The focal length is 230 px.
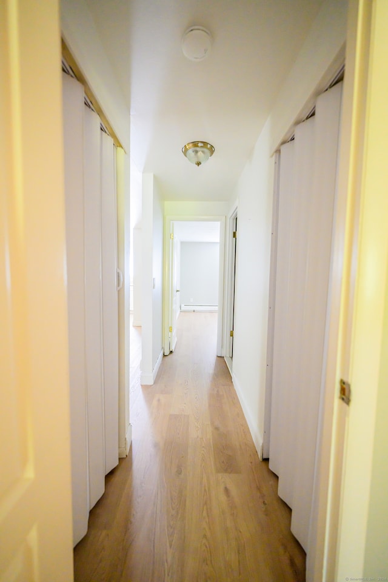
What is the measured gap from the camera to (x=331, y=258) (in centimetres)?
90

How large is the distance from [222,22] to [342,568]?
1984 mm

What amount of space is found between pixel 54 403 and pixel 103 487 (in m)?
1.14

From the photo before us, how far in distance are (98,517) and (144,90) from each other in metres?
2.41

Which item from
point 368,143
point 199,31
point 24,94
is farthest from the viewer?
point 199,31

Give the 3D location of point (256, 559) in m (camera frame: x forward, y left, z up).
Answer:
(1.02, -0.28, -1.21)

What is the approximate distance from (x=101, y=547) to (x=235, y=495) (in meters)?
0.73

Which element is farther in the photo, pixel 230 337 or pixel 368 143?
pixel 230 337

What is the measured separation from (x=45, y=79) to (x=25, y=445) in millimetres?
782

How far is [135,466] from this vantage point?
4.95 feet

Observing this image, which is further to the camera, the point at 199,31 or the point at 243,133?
the point at 243,133

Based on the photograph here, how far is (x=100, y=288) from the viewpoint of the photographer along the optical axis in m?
1.21

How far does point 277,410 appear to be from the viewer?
1.37 meters

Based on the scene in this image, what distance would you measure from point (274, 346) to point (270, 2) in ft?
5.22

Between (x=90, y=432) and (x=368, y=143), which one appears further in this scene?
(x=90, y=432)

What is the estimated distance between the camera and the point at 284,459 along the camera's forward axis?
4.02 feet

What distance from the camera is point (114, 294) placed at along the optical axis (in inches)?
54.9

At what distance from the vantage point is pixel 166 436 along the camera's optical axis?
1801 mm

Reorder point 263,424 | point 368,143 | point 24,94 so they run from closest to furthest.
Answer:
point 24,94 → point 368,143 → point 263,424

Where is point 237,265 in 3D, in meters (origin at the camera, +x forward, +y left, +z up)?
(2.79, -0.54, 0.32)

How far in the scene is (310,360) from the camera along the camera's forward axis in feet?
3.27

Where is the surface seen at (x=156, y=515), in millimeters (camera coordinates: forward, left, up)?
(1195, 201, -1192)

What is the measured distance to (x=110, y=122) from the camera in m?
1.25
